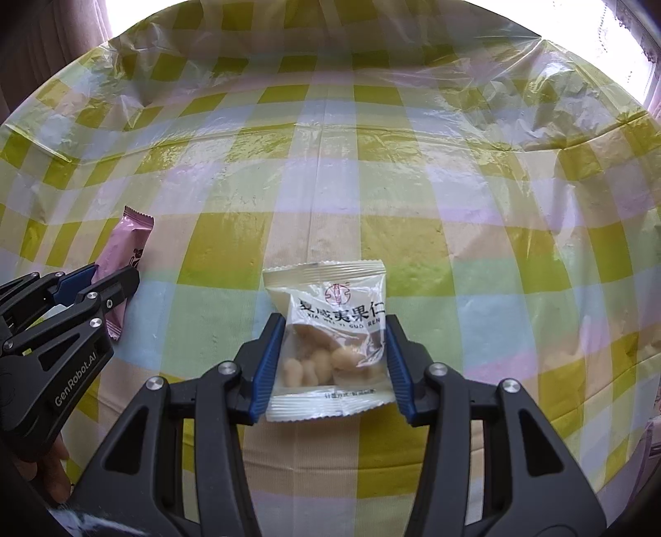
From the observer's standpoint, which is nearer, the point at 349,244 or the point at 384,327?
the point at 384,327

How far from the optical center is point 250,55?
0.997 ft

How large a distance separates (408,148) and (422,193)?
56mm

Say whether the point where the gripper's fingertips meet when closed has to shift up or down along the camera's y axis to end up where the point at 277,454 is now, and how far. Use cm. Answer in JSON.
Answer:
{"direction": "down", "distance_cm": 5.7}

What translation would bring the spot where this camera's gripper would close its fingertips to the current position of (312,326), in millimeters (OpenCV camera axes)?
(-11, -7, -22)

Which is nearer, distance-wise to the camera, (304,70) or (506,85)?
(506,85)

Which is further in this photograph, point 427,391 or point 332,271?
point 332,271

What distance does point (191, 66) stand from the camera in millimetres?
284

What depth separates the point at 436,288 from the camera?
13.7 cm

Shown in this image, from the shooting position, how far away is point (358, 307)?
0.387 ft

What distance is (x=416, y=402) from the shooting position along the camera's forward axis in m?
0.07

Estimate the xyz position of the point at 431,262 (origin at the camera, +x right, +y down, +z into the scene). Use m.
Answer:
(0.058, 0.003, 0.145)

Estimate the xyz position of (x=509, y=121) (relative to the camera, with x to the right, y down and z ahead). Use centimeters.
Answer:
(20.5, -15.9, 21.4)

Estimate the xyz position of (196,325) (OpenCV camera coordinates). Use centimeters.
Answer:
(-7.6, 3.8, 12.4)

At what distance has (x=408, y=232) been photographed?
15.5 cm

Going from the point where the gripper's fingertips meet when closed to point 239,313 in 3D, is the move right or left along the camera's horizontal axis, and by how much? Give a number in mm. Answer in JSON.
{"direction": "left", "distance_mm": 52}

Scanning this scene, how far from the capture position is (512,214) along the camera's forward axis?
0.544ft

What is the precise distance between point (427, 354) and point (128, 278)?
0.17 m

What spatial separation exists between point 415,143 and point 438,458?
22.5 cm

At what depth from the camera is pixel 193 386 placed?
68mm

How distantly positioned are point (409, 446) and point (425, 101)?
12.85 inches

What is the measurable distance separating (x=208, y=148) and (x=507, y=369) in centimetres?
29.0

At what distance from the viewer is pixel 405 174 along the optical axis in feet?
0.60

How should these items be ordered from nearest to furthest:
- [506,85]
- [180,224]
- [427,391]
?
[427,391], [180,224], [506,85]

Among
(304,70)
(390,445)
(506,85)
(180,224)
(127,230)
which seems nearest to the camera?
(390,445)

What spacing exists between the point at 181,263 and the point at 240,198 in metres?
0.06

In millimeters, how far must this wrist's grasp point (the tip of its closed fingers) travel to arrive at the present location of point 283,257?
50
